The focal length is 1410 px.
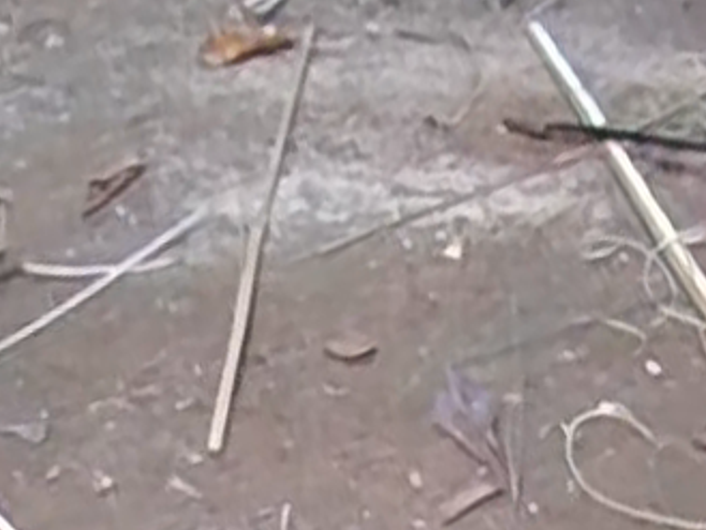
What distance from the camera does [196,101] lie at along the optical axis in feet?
5.643

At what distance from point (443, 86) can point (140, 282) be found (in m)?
0.526

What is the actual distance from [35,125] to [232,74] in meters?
0.263

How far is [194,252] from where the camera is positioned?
1368 millimetres

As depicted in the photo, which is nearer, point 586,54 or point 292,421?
point 292,421

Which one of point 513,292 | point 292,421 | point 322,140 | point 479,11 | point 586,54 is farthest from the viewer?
point 479,11

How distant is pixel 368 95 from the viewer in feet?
5.424

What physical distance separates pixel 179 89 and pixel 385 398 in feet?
2.504

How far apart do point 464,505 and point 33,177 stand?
2.504 ft

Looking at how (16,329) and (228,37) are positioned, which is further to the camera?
(228,37)

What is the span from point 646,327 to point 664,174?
0.280 m

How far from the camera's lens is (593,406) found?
1.096 metres

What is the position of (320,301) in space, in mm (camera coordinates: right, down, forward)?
(-29, 33, 1275)

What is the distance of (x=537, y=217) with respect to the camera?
1.374m

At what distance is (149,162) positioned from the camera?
5.121 feet

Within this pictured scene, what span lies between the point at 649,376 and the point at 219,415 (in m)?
0.340

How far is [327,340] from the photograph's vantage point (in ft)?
3.974

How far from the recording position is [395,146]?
5.062ft

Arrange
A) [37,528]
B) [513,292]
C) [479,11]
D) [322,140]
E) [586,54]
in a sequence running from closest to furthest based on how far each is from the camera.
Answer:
1. [37,528]
2. [513,292]
3. [322,140]
4. [586,54]
5. [479,11]

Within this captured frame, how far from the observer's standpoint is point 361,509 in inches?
40.09

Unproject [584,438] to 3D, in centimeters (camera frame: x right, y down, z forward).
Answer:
(17.1, 12.8, 105.9)

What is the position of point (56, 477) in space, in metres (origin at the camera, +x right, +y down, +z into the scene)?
(-0.226, 0.162, 1.066)

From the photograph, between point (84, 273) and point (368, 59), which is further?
point (368, 59)
